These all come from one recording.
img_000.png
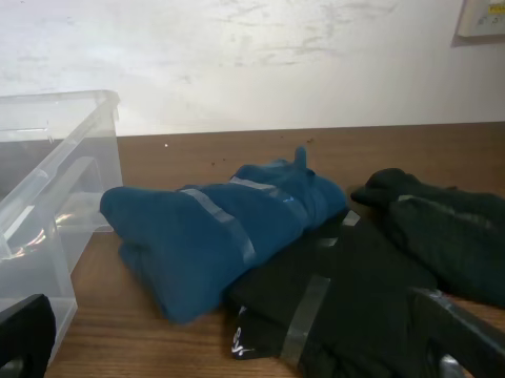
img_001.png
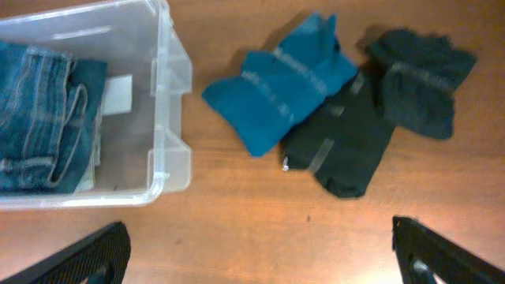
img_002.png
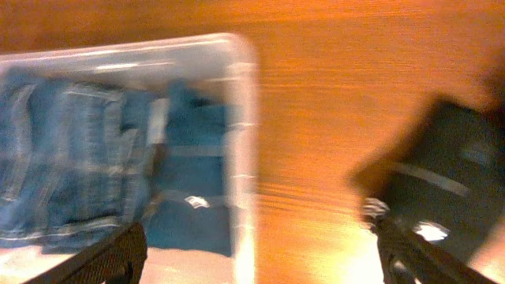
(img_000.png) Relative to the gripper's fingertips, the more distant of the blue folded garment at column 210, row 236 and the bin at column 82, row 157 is the bin.
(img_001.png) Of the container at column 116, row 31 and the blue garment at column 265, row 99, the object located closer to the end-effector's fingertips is the blue garment.
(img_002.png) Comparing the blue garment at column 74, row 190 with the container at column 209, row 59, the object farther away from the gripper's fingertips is the blue garment.
